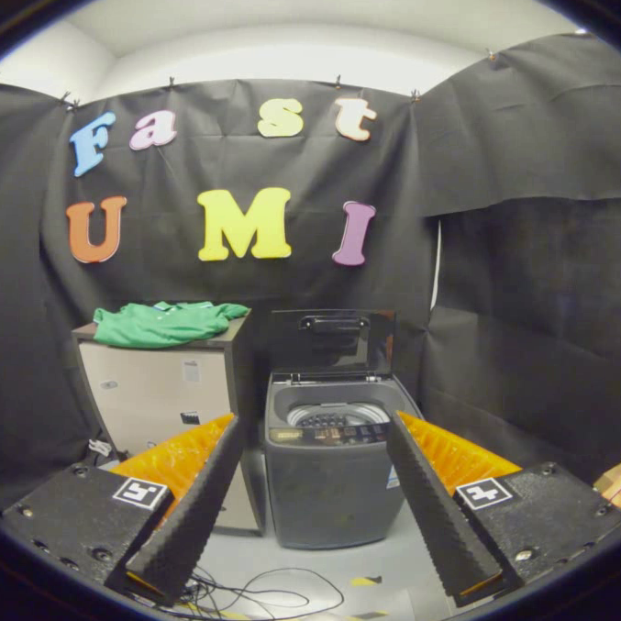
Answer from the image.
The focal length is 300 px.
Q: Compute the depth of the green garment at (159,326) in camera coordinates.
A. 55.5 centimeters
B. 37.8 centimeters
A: A
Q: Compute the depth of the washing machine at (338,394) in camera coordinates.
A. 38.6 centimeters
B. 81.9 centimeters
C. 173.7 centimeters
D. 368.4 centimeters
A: B
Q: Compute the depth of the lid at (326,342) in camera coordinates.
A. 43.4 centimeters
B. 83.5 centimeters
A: B
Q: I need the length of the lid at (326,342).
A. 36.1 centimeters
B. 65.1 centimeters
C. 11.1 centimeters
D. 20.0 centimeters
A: A
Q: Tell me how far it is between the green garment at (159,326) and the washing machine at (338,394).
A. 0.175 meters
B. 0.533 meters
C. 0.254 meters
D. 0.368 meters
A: B
